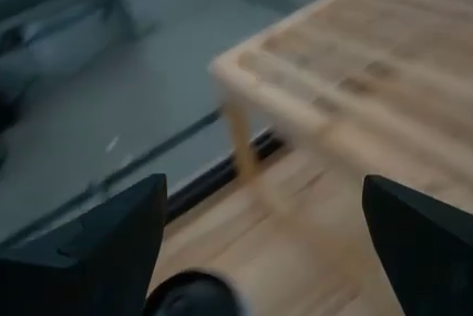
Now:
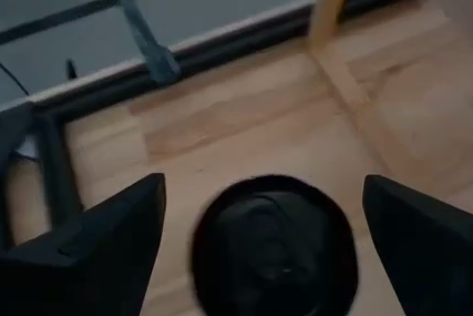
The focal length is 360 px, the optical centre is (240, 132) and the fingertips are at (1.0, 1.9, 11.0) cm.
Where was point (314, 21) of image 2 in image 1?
[239, 165]
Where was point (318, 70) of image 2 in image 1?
[258, 196]
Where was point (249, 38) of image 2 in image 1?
[194, 190]
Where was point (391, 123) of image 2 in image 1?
[323, 220]
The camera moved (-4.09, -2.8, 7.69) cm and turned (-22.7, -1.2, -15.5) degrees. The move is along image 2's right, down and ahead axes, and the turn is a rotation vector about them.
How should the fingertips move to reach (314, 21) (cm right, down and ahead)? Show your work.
In image 1: (239, 165)
Lens distortion: small
Corrected for the turn = (239, 165) rotated by (22.7, 1.2, 15.5) degrees = (257, 20)
Disparity in x = 257 − 314 = -57 px
Pixels from centre = 257 − 240 = 17 px
Depth = (focal length × move right − pixels from centre × move ahead) / disparity = (360 × (-4.09) − 17 × 7.69) / (-57) = (-1472.4 − 130.73) / (-57) = -1603.13 / (-57) = 28.1 cm
Right of the camera = (x − centre x) × depth / focal length = (314 − 240) × 28.1 / 360 = 5.8 cm
Down from the camera = (y − centre y) × depth / focal length = (21 − 132) × 28.1 / 360 = -8.7 cm
Offset = (right, down, depth) − fingertips = (5.8, -8.7, 28.1) − (1.0, 1.9, 11.0) = (4.8, -10.6, 17.1) cm
Between the fingers? no
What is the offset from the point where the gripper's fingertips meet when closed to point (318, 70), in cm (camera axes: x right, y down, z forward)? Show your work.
In image 1: (258, 196)
Lens distortion: small
Corrected for the turn = (258, 196) rotated by (22.7, 1.2, 15.5) degrees = (267, 57)
Disparity in x = 267 − 318 = -51 px
Pixels from centre = 267 − 240 = 27 px
Depth = (focal length × move right − pixels from centre × move ahead) / disparity = (360 × (-4.09) − 27 × 7.69) / (-51) = (-1472.4 − 207.63) / (-51) = -1680.03 / (-51) = 32.9 cm
Right of the camera = (x − centre x) × depth / focal length = (318 − 240) × 32.9 / 360 = 7.1 cm
Down from the camera = (y − centre y) × depth / focal length = (70 − 132) × 32.9 / 360 = -5.7 cm
Offset = (right, down, depth) − fingertips = (7.1, -5.7, 32.9) − (1.0, 1.9, 11.0) = (6.1, -7.6, 21.9) cm
Between the fingers? no
